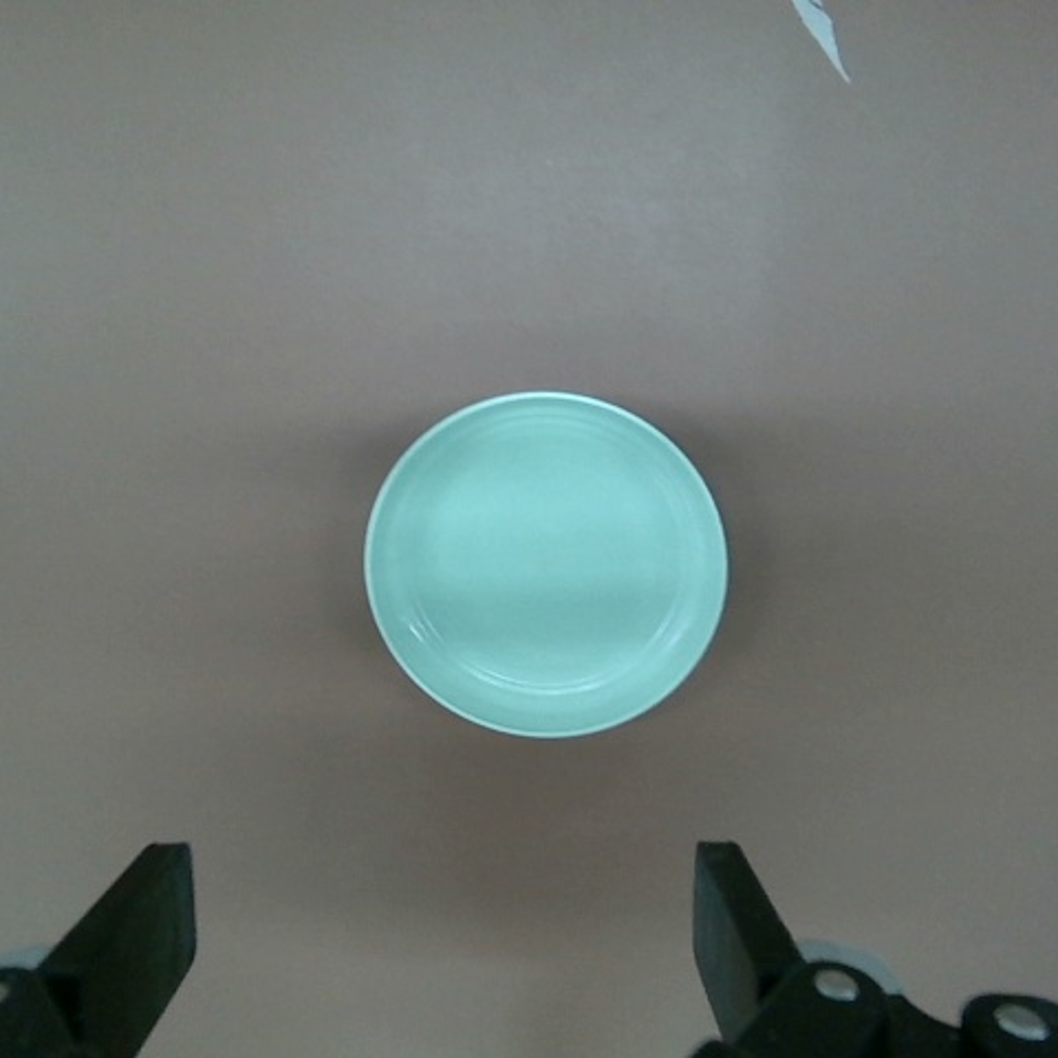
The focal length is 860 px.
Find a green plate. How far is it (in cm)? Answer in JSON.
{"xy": [549, 556], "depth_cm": 48.5}
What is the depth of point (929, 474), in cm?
46.1
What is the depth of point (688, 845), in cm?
53.0
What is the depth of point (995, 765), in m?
0.500
